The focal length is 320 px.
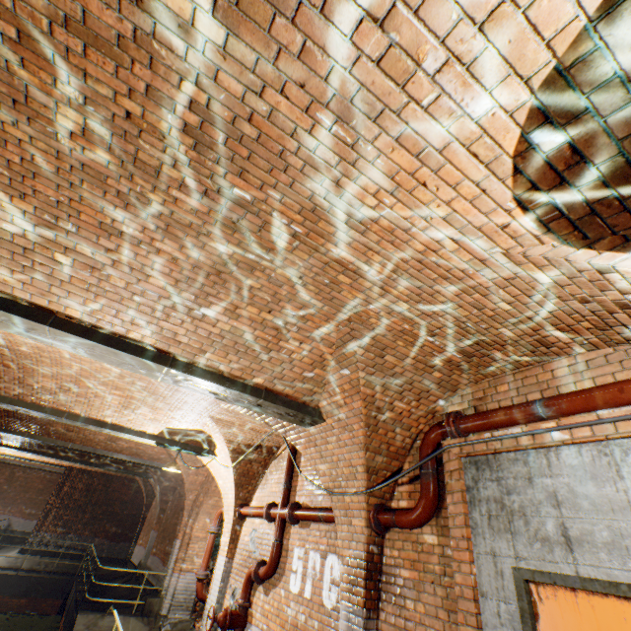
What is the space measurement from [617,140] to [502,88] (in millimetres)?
612

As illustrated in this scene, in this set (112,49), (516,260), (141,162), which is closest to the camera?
(112,49)

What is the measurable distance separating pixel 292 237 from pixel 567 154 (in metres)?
1.72

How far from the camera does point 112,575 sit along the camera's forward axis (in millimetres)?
15453

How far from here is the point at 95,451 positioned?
427 inches

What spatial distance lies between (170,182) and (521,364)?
3911 mm

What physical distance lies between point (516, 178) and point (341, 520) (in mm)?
4772

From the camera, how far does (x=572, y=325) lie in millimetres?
2840

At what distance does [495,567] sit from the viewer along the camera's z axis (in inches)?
118

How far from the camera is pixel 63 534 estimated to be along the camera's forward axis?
647 inches

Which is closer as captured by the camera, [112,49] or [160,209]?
[112,49]

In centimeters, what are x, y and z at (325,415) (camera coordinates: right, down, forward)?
(15, 146, 460)

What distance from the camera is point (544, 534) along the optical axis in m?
2.78

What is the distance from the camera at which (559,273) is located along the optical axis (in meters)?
2.28

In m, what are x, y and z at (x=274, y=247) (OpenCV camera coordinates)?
(-0.34, -0.56, 2.62)

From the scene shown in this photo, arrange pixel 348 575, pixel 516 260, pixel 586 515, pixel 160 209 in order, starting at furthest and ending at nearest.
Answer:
pixel 348 575, pixel 586 515, pixel 160 209, pixel 516 260

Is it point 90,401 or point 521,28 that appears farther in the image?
point 90,401

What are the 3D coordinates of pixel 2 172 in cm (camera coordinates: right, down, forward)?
(-230, -106, 232)

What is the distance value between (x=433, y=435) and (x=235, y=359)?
2698 mm

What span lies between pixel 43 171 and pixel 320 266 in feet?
7.08

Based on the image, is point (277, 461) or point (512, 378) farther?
point (277, 461)

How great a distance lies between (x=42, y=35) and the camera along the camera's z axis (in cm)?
163

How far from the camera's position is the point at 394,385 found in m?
3.98
